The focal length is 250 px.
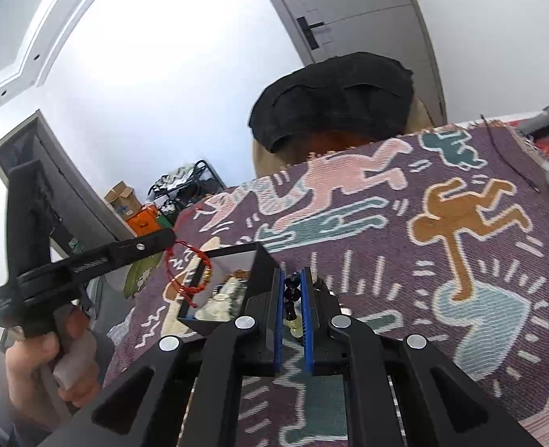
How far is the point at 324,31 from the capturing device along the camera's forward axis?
1.155 m

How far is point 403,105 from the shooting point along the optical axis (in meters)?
0.493

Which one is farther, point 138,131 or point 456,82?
point 138,131

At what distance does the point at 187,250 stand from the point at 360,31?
1.562m

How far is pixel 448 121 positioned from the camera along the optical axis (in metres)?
1.351

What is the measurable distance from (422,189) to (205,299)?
35.8 centimetres

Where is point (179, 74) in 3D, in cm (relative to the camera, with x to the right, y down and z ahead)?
(-71.4, -107.5, 146.0)

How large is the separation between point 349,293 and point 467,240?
0.527ft

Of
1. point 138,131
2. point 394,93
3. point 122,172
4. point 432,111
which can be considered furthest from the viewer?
point 122,172

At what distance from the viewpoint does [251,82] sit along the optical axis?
4.845ft

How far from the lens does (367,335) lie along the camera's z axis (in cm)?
6.6

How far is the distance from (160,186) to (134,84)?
91.2 centimetres

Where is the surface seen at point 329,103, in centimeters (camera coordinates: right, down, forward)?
(14.3, -31.9, 58.5)

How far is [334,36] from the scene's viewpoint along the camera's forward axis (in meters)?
1.172

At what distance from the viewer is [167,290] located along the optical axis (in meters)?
0.435

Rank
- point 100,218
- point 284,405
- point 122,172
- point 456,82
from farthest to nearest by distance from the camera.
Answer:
point 100,218
point 122,172
point 456,82
point 284,405

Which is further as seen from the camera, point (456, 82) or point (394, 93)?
point (456, 82)

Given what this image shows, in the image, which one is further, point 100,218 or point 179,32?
point 100,218

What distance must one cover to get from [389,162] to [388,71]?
0.323 meters

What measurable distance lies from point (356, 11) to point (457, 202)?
1.498 metres

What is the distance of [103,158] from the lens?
2047 millimetres

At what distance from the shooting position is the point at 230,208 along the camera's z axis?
0.537 metres

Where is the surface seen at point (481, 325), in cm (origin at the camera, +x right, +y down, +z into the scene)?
(19.7, 10.2, 15.8)
